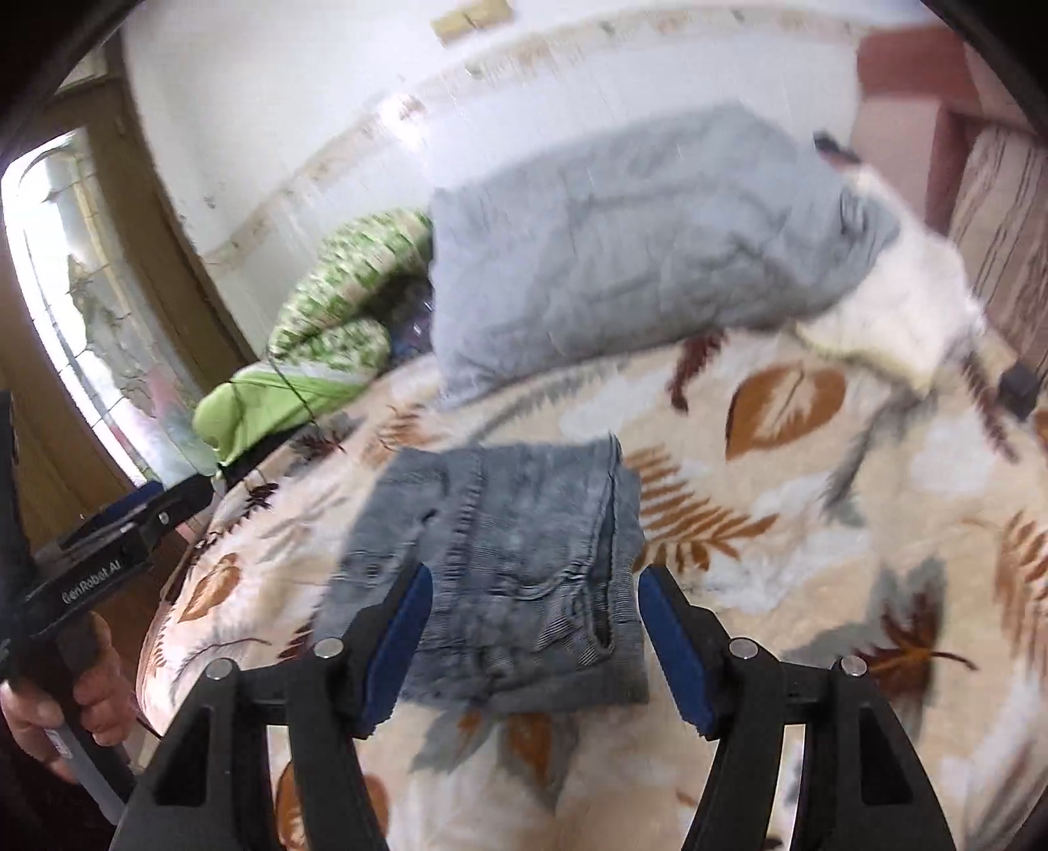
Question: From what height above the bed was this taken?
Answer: 23.3 cm

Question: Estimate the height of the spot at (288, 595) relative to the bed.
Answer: 0.0 cm

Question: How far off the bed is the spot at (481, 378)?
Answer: 2.4 cm

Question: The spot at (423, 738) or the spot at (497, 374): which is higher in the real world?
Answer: the spot at (497, 374)

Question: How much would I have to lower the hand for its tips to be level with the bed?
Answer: 12.9 cm

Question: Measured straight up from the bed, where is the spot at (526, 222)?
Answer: 18.8 cm

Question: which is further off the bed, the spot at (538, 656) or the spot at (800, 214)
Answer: the spot at (800, 214)

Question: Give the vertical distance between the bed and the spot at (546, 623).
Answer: 5.1 cm

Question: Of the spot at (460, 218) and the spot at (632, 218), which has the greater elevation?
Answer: the spot at (460, 218)

